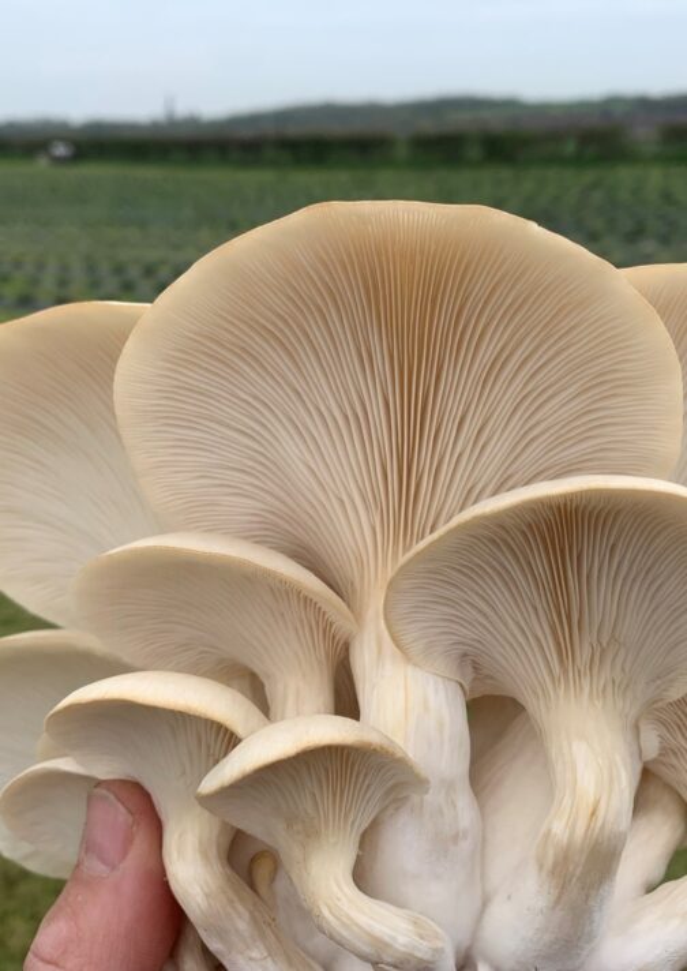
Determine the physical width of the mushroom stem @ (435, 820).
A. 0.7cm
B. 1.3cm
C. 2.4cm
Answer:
C. 2.4cm
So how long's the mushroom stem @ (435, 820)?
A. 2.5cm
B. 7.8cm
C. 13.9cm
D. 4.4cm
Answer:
B. 7.8cm
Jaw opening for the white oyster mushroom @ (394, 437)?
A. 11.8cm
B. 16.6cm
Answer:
A. 11.8cm
